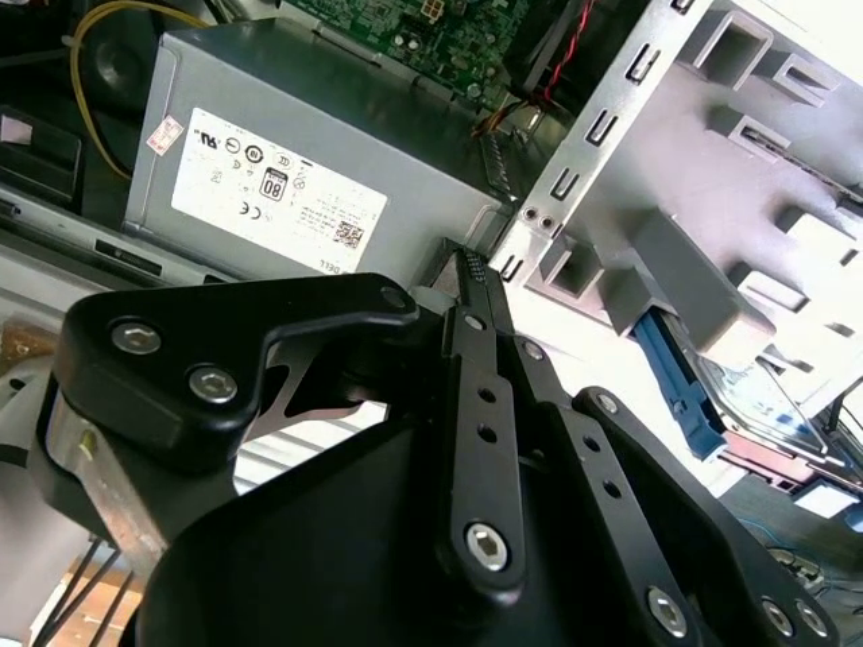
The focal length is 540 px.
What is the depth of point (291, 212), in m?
0.212
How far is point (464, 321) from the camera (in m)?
0.123
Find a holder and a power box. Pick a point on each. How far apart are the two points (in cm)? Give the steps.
Holder: at (754, 174), depth ≈ 34.4 cm
Power box: at (298, 174), depth ≈ 20.4 cm
Difference in the image plane ≈ 26.4 cm
Depth difference = 34.4 - 20.4 = 14.0 cm
Total distance = √(difference in the image plane² + depth difference²) = √(26.4² + 14.0²) = 29.9 cm
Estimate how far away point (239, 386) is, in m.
0.075
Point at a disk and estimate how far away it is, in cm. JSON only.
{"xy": [762, 406], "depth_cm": 30.7}
